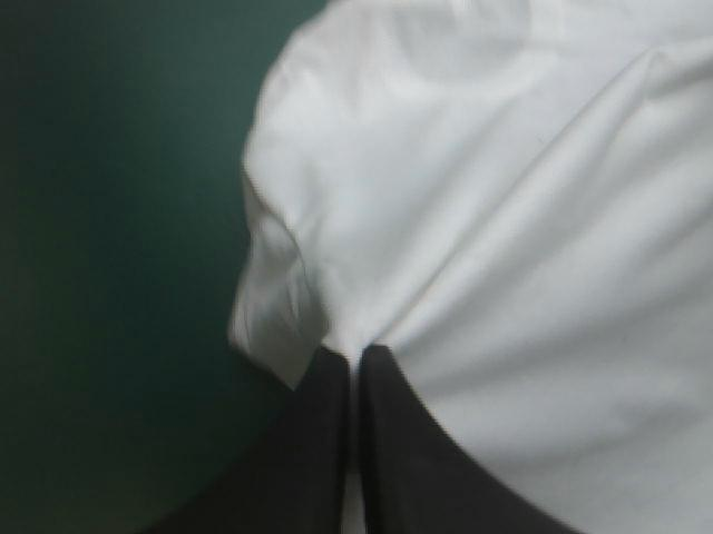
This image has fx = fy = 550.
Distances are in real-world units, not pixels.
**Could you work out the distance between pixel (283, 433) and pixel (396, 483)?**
Close to 2.1 centimeters.

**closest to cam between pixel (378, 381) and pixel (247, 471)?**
It looks like pixel (247, 471) is nearer.

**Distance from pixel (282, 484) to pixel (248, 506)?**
Around 0.6 centimeters.

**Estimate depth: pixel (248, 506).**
Roughly 6.3 centimeters from the viewpoint.

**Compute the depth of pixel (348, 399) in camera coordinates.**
About 10.5 centimeters from the camera.

